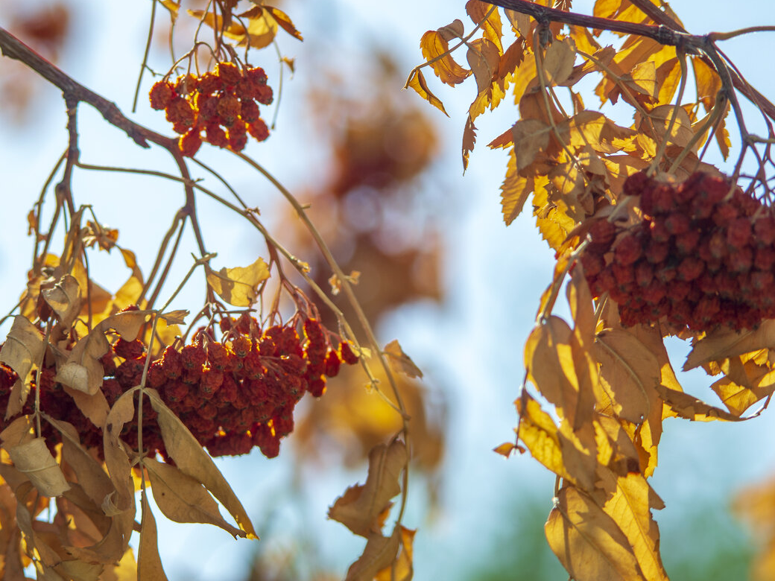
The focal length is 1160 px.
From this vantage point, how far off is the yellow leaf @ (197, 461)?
0.335 metres
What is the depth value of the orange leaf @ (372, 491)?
0.368 metres
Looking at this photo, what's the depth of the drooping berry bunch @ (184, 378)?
0.347 metres
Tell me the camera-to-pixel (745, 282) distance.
0.302 metres
